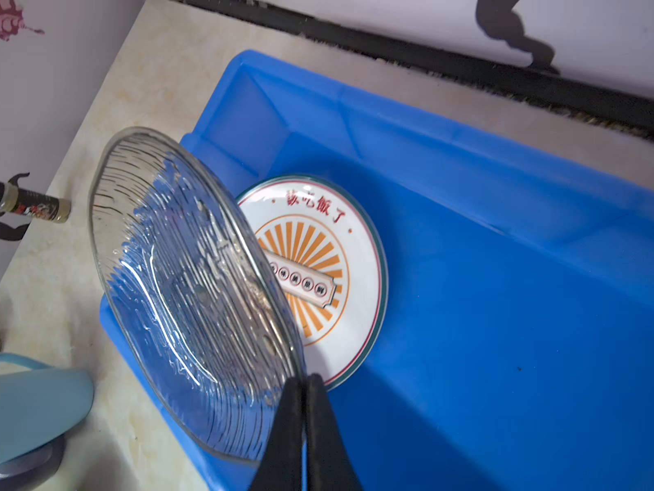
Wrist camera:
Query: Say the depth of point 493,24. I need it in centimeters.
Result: The camera is 23.5 centimeters from point 493,24.
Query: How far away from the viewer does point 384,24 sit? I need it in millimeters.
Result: I'd estimate 284 millimeters.
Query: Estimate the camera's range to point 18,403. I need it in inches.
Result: About 10.5 inches.
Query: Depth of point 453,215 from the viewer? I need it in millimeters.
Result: Somewhere near 232 millimeters.
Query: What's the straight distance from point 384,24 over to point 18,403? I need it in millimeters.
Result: 533 millimeters
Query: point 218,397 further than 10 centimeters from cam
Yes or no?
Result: Yes
